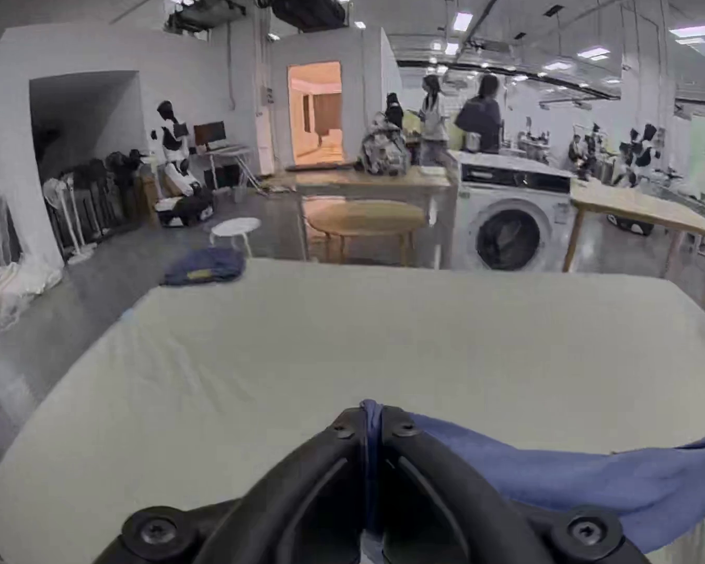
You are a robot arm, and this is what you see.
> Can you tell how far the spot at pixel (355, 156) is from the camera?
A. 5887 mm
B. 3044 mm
A
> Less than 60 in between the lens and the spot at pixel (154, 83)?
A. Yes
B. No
B
